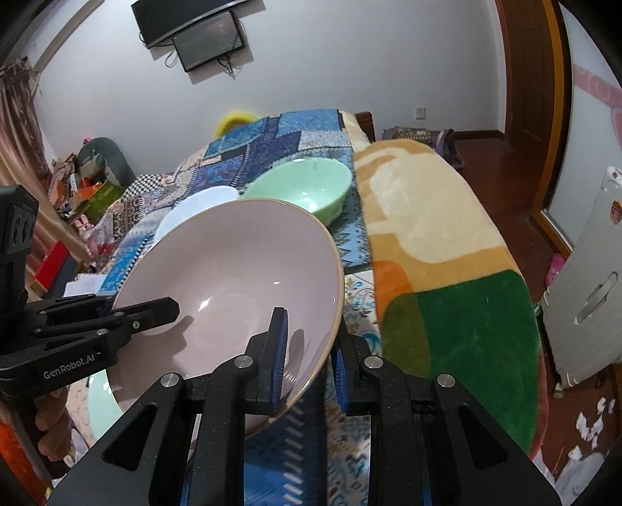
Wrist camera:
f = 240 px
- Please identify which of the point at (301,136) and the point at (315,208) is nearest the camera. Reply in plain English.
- The point at (315,208), by the look of it.
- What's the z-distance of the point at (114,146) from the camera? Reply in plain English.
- The point at (114,146) sits about 47.0 inches away.
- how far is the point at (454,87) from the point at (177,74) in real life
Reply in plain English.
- Looks like 75.1 inches.
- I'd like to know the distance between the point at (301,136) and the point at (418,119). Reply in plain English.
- It comes to 52.9 inches.
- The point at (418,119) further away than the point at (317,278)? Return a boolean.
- True
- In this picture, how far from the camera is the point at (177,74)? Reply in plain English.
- Maybe 40.3 inches.
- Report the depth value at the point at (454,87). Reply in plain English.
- 45.7 inches, roughly.
